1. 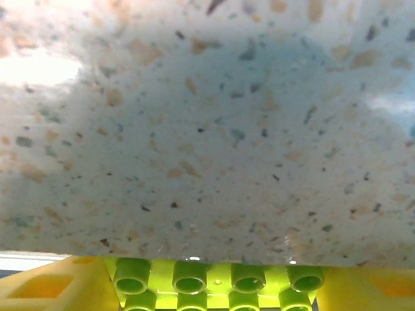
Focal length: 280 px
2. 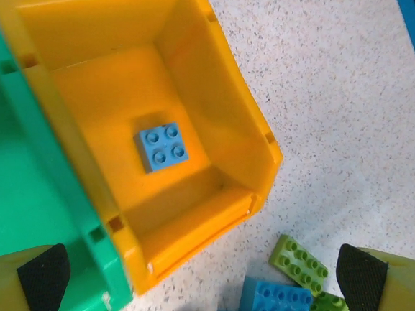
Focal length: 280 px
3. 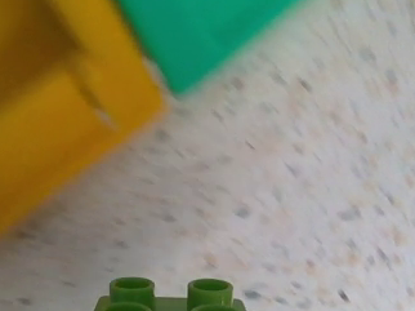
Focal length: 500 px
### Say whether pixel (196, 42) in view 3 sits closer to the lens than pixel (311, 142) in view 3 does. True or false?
True

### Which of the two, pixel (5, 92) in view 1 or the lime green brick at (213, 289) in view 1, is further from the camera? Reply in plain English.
Given pixel (5, 92) in view 1 and the lime green brick at (213, 289) in view 1, the farther one from the lens is the lime green brick at (213, 289) in view 1.

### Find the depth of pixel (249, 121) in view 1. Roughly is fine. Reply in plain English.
In camera coordinates, pixel (249, 121) in view 1 has a depth of 4 cm.

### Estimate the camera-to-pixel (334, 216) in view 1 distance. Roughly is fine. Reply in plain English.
Measured from the camera, pixel (334, 216) in view 1 is 6 cm away.

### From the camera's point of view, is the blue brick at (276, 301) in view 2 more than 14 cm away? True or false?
True

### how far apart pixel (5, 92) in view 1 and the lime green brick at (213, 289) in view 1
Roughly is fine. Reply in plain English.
From pixel (5, 92) in view 1 to the lime green brick at (213, 289) in view 1 it is 7 cm.

